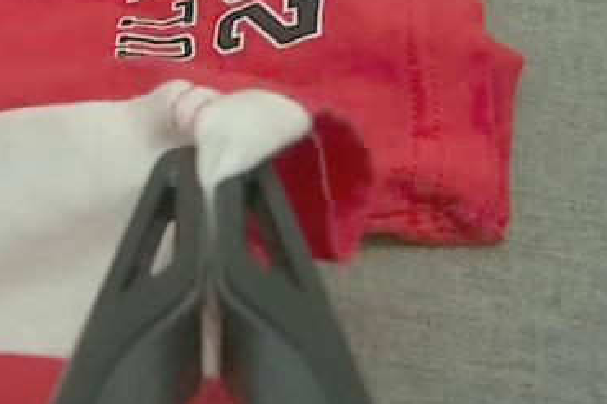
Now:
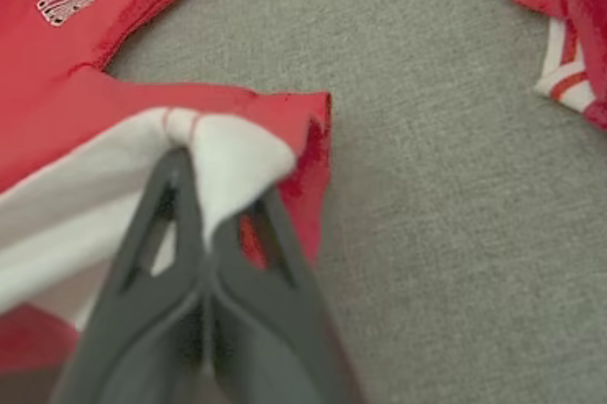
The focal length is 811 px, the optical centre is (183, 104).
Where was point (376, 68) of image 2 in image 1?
out of view
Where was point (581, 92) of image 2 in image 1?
out of view
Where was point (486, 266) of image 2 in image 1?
out of view
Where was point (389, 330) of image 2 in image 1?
out of view
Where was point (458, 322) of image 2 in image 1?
out of view
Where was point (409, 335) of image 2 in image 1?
out of view
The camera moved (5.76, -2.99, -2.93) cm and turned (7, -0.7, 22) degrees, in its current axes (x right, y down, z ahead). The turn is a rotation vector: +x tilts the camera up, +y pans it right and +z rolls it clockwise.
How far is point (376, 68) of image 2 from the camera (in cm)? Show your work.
In image 1: out of view, so can't triangulate
Estimated depth ~ 25.2 cm
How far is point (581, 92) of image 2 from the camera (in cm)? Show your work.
In image 1: out of view, so can't triangulate
Estimated depth ~ 20.5 cm
